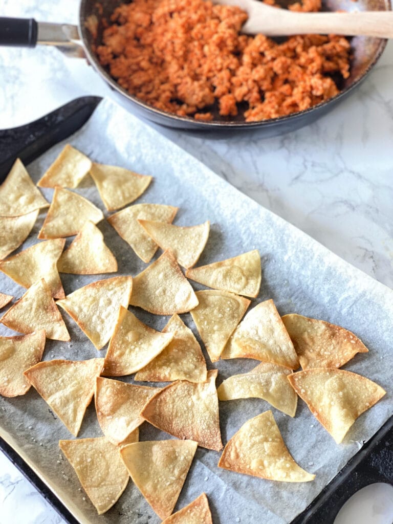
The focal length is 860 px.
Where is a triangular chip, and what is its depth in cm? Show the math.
Position in the image: (335, 397)
Edges: (289, 381), (370, 407)
Size in pixels = sqrt((370 - 289)**2 + (407 - 381)**2) = 85 px
True size ~ 6.5 cm
Depth = focal length * true size / size in pixels = 860 * 6.5 / 85 = 65.8 cm
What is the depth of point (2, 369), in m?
0.689
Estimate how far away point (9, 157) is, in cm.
79.0
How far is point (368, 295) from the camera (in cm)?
69.3
